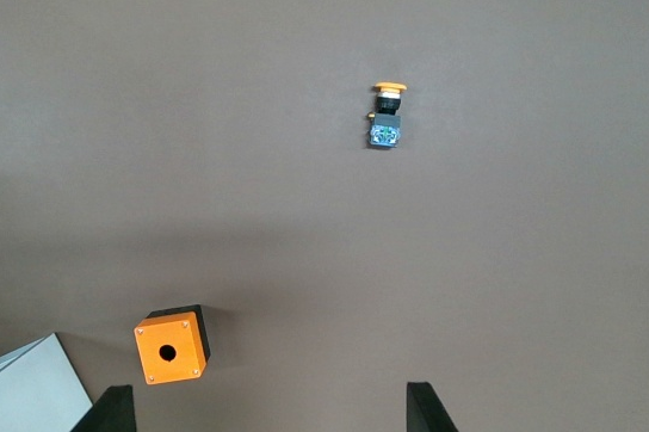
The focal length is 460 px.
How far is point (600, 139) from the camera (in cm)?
58.8
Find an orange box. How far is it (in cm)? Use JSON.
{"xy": [172, 340], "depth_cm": 58.2}
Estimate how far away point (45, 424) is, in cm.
56.0
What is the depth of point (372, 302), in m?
0.63
